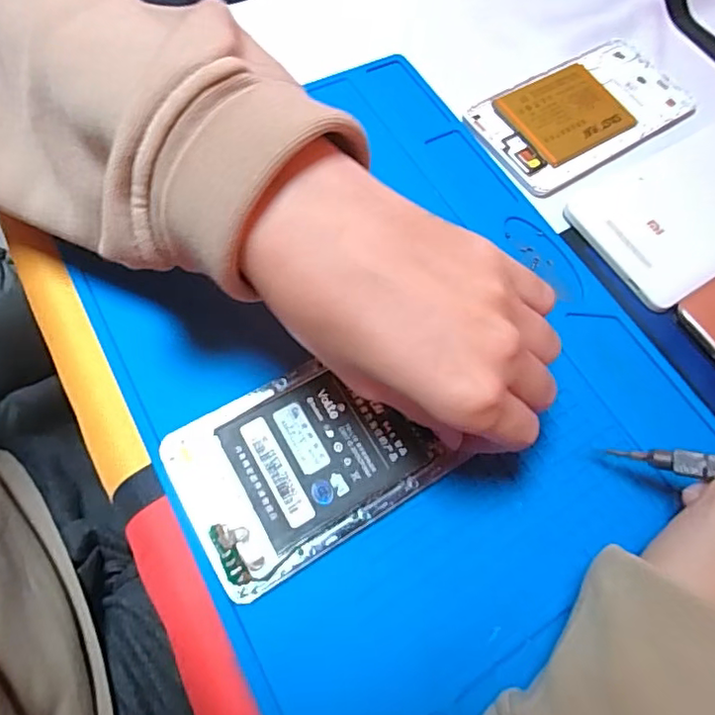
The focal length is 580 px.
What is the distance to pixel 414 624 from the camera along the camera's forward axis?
231mm

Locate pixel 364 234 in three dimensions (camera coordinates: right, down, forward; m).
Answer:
(0.002, -0.038, 0.174)

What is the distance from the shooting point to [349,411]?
0.838 feet

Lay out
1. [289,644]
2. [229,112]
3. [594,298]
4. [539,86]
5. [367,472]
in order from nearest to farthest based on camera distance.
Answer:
[229,112], [289,644], [367,472], [594,298], [539,86]

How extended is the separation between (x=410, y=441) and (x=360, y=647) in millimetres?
79

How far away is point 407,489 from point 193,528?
86 mm

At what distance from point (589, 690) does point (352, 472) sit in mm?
106

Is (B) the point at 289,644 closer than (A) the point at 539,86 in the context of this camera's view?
Yes

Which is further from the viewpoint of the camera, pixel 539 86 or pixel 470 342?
pixel 539 86

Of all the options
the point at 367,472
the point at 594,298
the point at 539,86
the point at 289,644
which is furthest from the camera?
the point at 539,86

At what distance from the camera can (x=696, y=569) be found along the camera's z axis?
0.598 feet

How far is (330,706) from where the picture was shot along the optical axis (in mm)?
218

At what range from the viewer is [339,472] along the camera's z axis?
0.24 metres

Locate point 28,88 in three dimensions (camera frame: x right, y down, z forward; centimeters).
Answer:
(-11.7, -9.5, 19.5)

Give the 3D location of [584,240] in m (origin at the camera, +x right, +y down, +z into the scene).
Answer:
(0.122, -0.063, 0.310)

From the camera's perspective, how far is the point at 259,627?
224 millimetres

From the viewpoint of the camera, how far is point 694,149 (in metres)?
0.34

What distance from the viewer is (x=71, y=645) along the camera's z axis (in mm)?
375

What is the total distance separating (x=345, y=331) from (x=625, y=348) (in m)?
0.17

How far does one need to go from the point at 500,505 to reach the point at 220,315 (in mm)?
151

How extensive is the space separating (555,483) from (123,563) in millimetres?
335

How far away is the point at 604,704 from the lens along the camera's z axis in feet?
0.60
